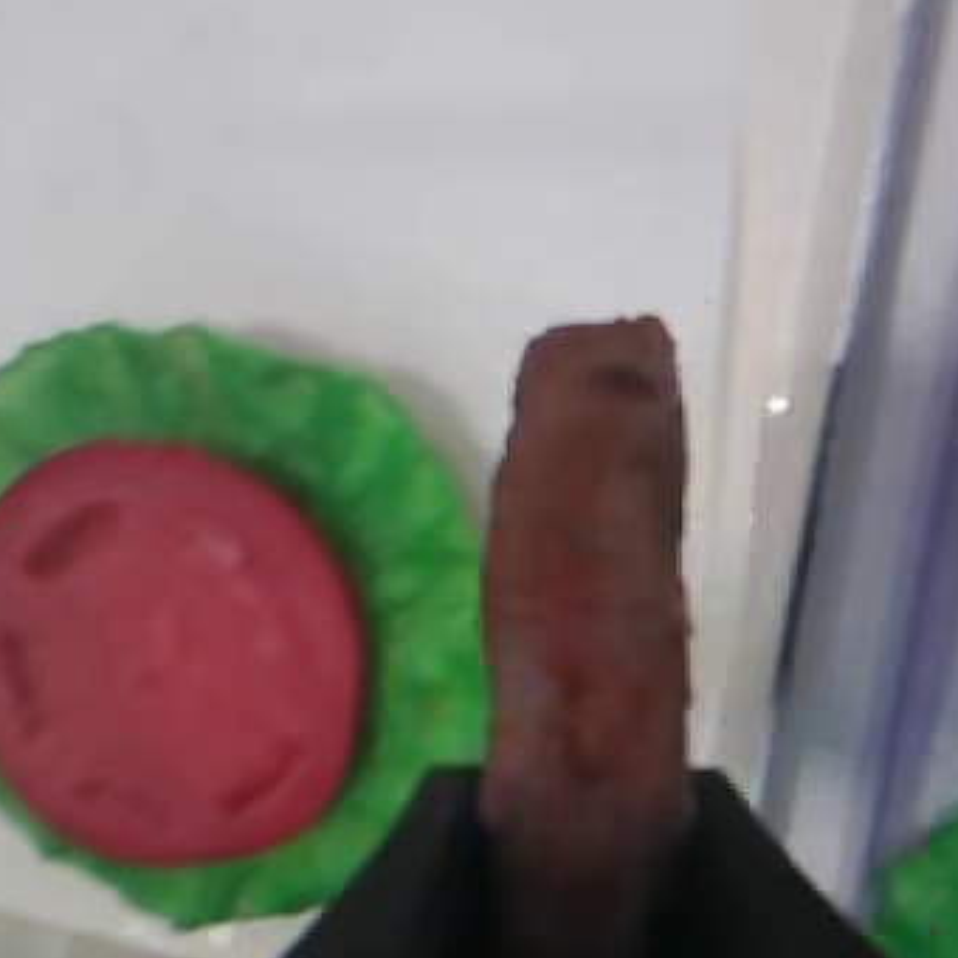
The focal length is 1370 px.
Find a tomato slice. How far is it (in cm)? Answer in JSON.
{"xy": [159, 663], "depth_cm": 25.6}
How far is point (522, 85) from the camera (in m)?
0.26
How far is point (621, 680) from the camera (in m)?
0.10
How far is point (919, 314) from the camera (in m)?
0.26
